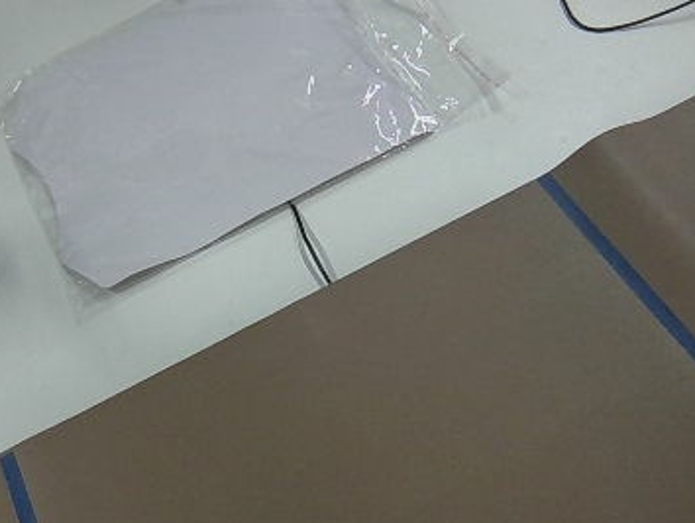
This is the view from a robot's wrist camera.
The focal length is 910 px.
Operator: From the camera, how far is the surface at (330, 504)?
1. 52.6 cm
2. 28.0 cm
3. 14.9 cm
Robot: 1.
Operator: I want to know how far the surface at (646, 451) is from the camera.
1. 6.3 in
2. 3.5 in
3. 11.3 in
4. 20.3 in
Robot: 4.
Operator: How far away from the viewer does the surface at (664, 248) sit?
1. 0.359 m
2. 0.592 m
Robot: 2.
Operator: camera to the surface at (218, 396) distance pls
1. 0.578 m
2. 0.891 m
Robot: 1.
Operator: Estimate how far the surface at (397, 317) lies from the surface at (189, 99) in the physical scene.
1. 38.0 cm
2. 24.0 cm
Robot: 1.
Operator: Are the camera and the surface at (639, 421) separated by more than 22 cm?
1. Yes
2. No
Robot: 1.
